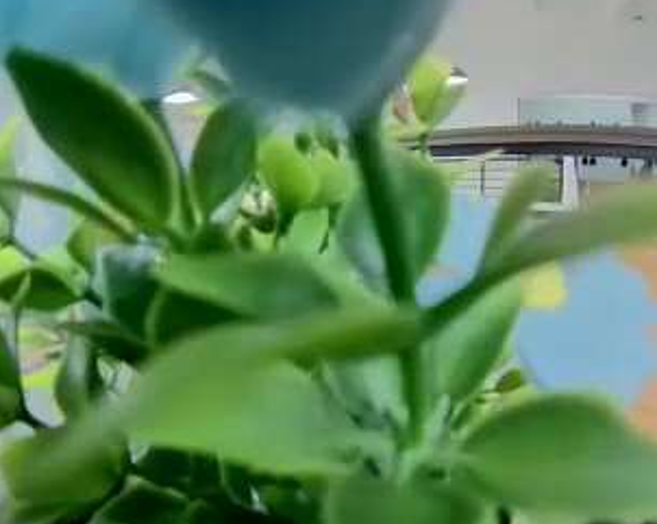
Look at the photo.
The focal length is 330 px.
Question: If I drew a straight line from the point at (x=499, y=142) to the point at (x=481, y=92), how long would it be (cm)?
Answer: Straight line: 625.6 centimeters.

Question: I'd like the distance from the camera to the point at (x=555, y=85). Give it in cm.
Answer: It's about 502.5 centimeters away.

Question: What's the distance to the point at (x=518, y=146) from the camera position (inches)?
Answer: That's 31.8 inches.

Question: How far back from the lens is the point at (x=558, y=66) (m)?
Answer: It's about 4.797 meters away.

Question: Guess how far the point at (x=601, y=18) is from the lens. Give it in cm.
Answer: Maybe 386.8 centimeters.

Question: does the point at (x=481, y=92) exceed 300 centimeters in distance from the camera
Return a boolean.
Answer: true

